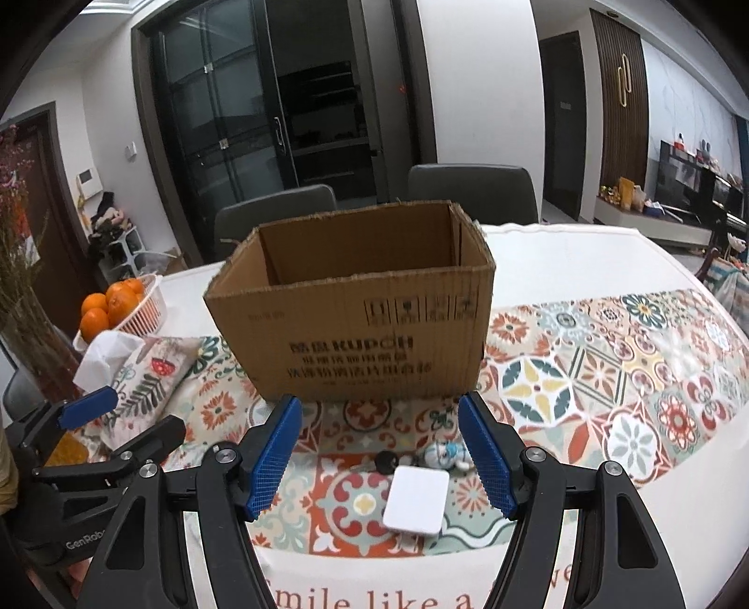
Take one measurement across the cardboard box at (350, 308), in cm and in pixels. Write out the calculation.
True size ≈ 20.0 cm
Edge pixels: (345, 211), (356, 399)
Apparent size = √((356 − 345)² + (399 − 211)²) = 188 px
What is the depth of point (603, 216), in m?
1.84
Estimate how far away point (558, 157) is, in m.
2.38
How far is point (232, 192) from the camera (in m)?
1.38
